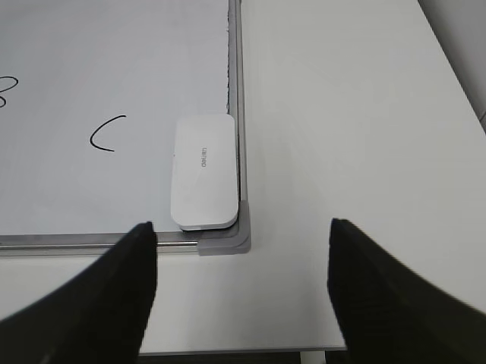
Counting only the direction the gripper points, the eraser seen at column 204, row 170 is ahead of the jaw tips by 244 mm.
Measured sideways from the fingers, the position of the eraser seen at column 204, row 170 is 33 mm left.
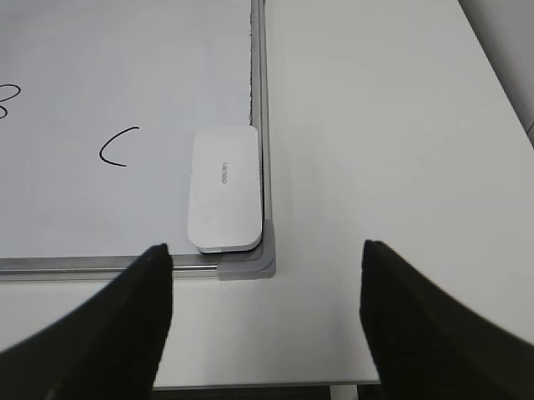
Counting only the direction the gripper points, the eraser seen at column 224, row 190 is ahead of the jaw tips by 247 mm.
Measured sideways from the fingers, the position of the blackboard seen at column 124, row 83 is 162 mm left.
